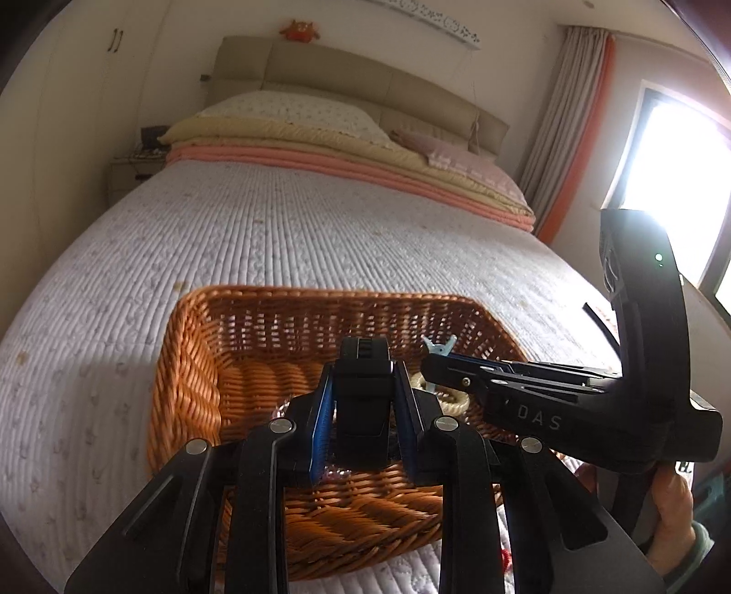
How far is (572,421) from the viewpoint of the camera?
0.069 m

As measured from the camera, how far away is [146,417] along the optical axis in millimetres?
145

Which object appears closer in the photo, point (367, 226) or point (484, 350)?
point (484, 350)

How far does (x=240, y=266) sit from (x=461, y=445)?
0.327m

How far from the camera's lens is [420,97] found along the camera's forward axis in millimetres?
1297

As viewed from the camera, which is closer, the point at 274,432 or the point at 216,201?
the point at 274,432

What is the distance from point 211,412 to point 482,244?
785 mm

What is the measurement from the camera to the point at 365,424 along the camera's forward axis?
3.98 inches

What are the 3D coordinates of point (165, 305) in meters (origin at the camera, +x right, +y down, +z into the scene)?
(-0.203, 0.003, 0.234)

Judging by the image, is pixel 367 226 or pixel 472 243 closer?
pixel 367 226

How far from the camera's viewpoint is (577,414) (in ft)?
0.222

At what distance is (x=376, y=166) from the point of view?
3.117ft

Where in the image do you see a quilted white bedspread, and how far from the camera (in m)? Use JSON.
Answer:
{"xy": [273, 238], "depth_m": 0.409}

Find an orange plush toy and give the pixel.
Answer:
(299,31)

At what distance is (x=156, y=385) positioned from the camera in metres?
0.114

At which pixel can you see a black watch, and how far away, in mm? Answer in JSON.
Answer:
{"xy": [362, 392], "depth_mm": 104}

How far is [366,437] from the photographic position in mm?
102

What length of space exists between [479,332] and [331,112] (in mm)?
978

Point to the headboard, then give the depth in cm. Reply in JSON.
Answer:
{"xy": [346, 77], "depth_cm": 113.4}

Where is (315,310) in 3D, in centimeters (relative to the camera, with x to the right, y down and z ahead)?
(-3.8, 0.6, 21.9)

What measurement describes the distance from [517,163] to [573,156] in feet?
1.706
